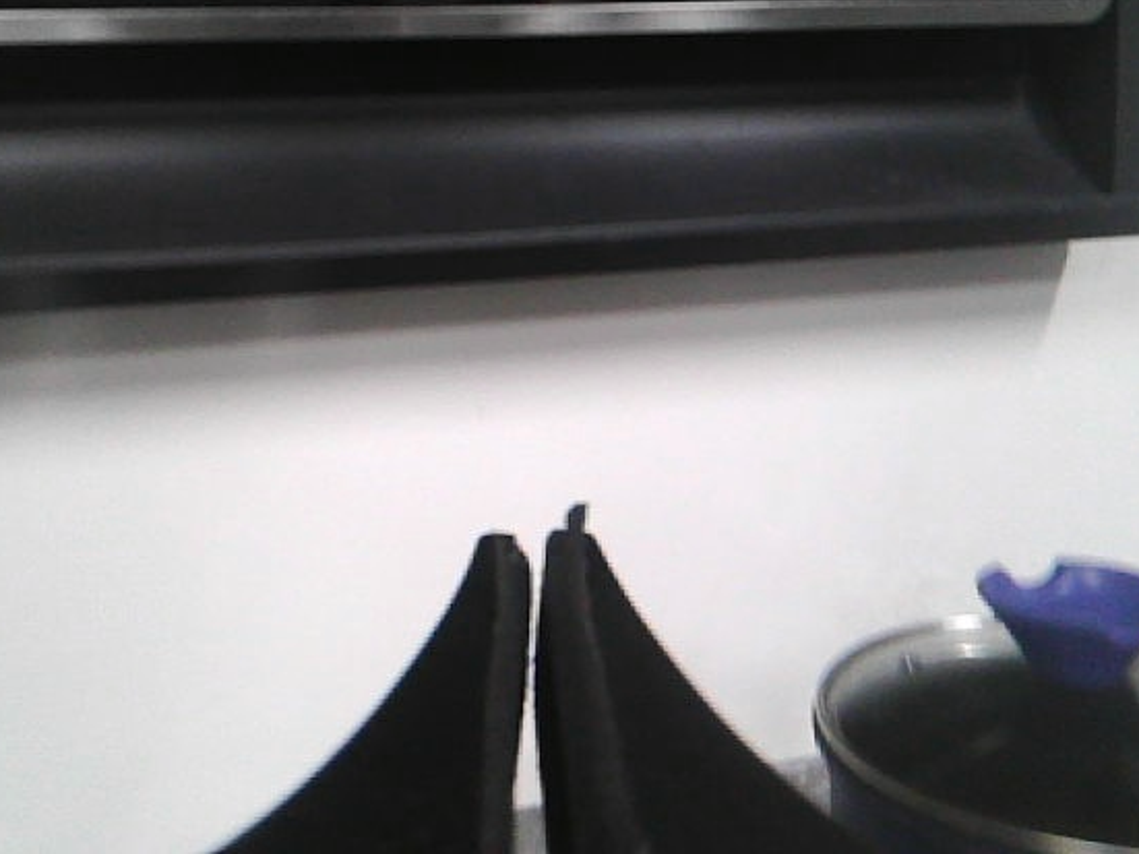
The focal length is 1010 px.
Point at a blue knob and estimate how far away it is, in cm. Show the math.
Position in the image: (1080, 625)
Edges: (1062, 686), (1084, 564)
Size in the image = √((1084 − 1062)² + (686 − 564)²) = 124 px
Actual size ≈ 4.1 cm
Depth = focal length × actual size / size in the image = 1010 × 4.1 / 124 = 33.4 cm
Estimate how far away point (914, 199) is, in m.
0.546
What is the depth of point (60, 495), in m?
0.514
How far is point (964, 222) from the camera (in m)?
0.543
